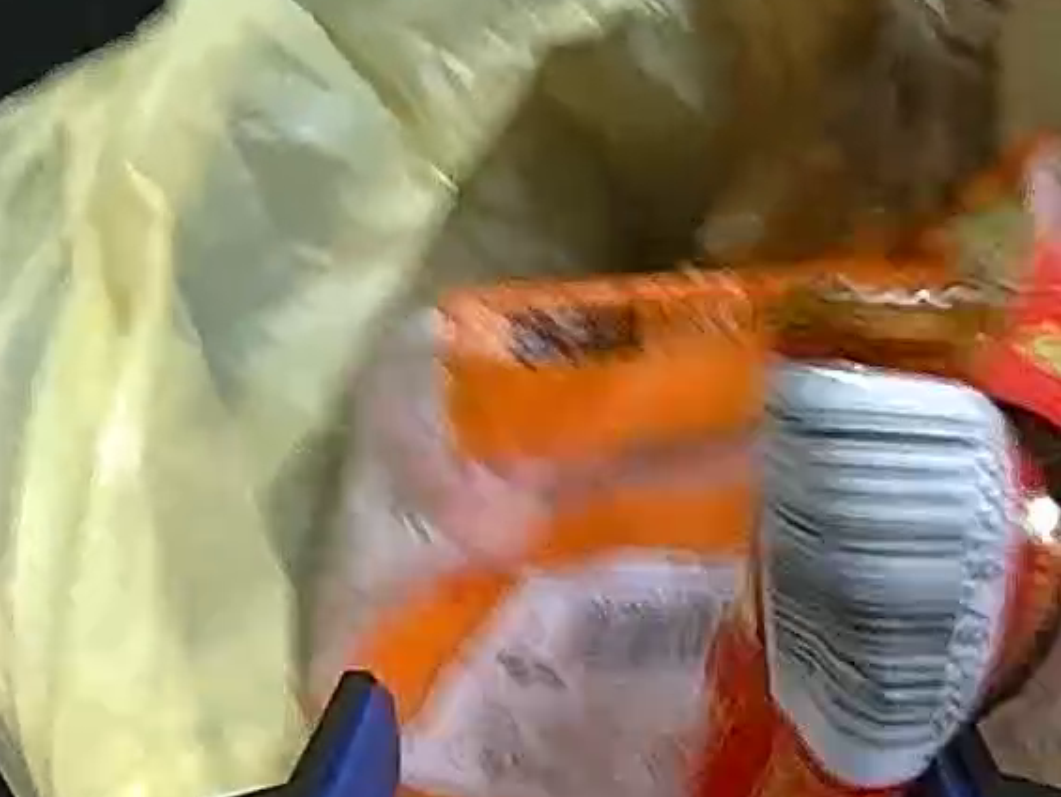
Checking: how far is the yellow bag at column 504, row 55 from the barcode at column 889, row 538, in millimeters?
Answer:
127 mm.
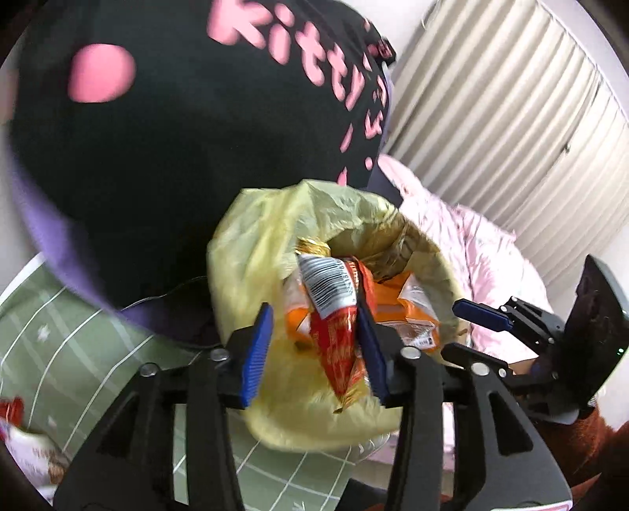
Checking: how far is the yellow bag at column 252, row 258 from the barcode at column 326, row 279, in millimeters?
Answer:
64 mm.
